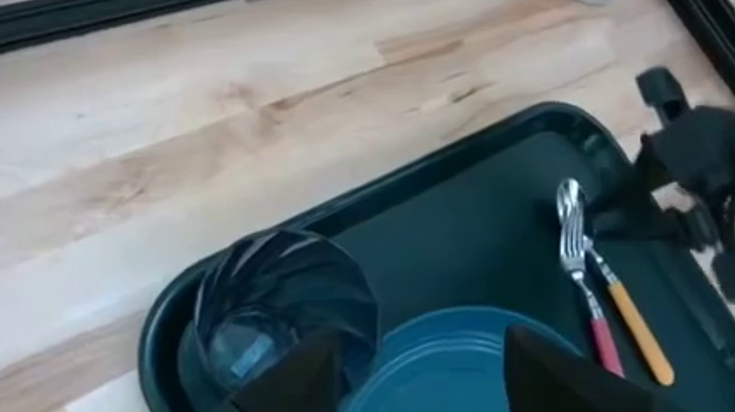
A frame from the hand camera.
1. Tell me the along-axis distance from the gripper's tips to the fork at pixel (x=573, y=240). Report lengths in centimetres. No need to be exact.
36
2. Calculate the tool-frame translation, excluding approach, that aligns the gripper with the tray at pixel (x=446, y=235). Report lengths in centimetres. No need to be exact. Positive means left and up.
[-5, -8]
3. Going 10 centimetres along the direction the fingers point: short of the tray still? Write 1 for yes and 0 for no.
1
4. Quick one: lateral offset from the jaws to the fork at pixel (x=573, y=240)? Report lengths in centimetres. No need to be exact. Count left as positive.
-16
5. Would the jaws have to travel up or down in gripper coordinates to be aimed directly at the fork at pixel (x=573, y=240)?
down
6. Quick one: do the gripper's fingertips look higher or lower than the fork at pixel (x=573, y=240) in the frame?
lower
